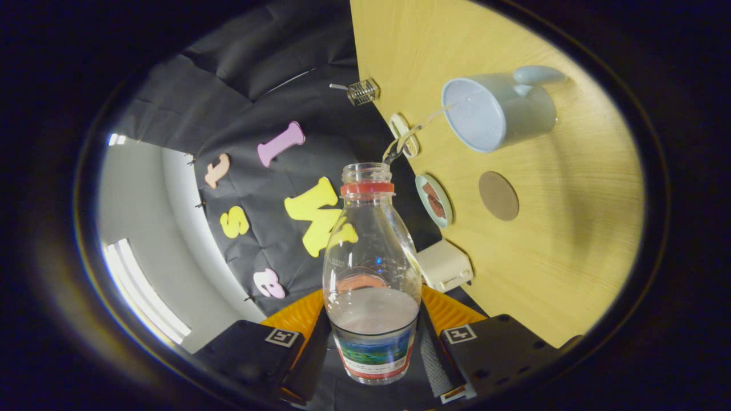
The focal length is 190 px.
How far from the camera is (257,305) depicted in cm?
106.9

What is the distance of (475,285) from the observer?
1.891 feet

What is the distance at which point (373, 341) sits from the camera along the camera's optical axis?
0.263ft

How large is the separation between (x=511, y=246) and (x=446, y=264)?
0.846 feet

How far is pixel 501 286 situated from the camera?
374 millimetres

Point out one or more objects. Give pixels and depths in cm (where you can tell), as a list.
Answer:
- wooden table (571, 228)
- small wire basket (363, 91)
- small round dish (434, 201)
- round brown coaster (498, 195): 27.2 cm
- clear plastic bottle (371, 268)
- pale blue cup (502, 111): 7.9 cm

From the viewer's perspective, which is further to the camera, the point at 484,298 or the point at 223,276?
the point at 223,276

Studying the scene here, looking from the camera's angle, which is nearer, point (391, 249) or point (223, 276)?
point (391, 249)

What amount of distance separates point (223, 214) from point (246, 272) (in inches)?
18.91

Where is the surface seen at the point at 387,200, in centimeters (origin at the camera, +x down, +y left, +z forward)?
(-0.8, -0.9, 10.2)

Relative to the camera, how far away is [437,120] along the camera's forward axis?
344 millimetres

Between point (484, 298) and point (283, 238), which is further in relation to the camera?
point (283, 238)

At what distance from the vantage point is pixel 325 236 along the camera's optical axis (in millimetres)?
883

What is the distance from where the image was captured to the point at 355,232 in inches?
3.68

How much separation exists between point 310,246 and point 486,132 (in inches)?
36.44

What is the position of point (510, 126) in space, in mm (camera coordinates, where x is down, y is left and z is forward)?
(-66, -93, 85)

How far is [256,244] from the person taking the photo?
3.167ft

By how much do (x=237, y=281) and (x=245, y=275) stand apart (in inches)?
9.04
